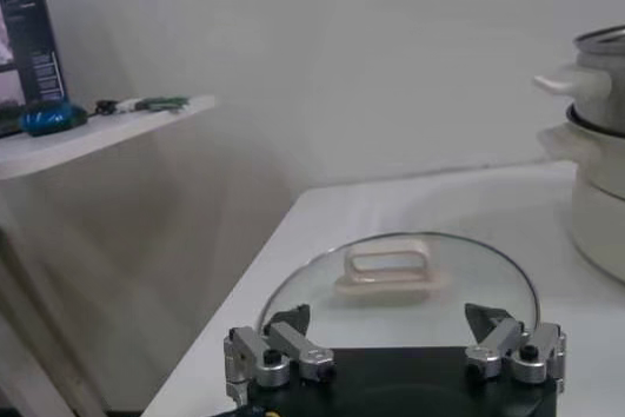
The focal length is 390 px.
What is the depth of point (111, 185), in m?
0.856
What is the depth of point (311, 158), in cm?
76.5
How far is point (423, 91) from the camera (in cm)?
68.0
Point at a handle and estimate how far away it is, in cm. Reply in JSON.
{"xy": [583, 83], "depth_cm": 32.4}
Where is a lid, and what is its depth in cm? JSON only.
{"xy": [386, 289], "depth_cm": 39.5}
